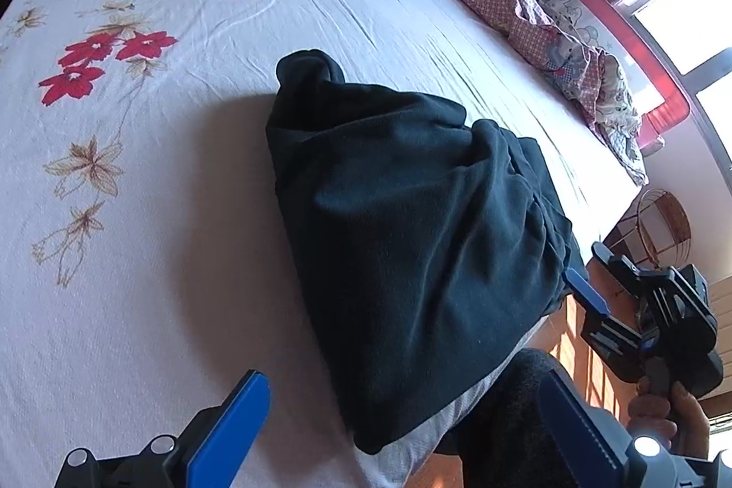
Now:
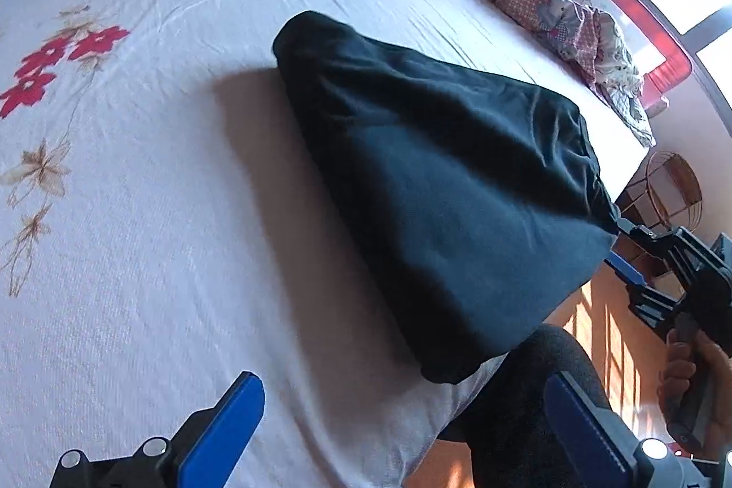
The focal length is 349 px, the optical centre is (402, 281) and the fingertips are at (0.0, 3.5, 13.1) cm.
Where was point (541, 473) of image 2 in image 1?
[531, 477]
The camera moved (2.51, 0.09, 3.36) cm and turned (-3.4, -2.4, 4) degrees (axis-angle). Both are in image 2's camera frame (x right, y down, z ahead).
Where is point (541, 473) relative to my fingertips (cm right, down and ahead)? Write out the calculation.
Same point in image 1: (531, 477)
Lens distortion: too large to triangulate
Depth by eye ≈ 21.8 cm
Right of the camera ≈ 10.5 cm
Down from the camera ≈ 14.4 cm
Offset = (right, down, depth) - fingertips = (10.5, 14.4, 21.8) - (0.0, 3.5, 13.1) = (10.5, 10.9, 8.7) cm
Between the fingers? no
